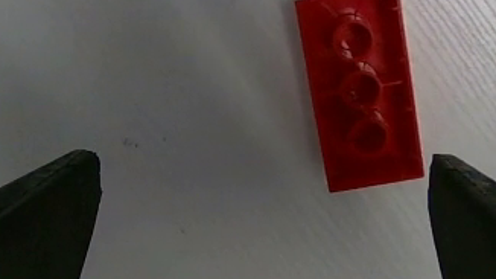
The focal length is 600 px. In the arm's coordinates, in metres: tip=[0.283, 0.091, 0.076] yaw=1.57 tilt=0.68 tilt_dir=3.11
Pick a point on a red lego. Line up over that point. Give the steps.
Red lego: at (352, 32)
Spot straight below the gripper: (263, 107)
Gap right in the picture: about 0.028 m
Gap up in the picture: about 0.029 m
Picture right, in the arm's axes = (cos(yaw), sin(yaw)) = (cos(1.57), sin(1.57)) = (0.001, 1.000)
Picture up, in the arm's axes = (-sin(yaw), cos(yaw)) = (-1.000, 0.001)
Move = gap right * picture right + gap up * picture up = 0.028 * (0.001, 1.000) + 0.029 * (-1.000, 0.001) = (-0.029, 0.028) m
New position = tip + move = (0.283, 0.091) + (-0.029, 0.028) = (0.254, 0.119) m
Length of the move = sqrt((-0.029)^2 + 0.028^2) = 0.040 m
Lined up before moving (within 0.02 m)? 0.040 >= 0.02, so no
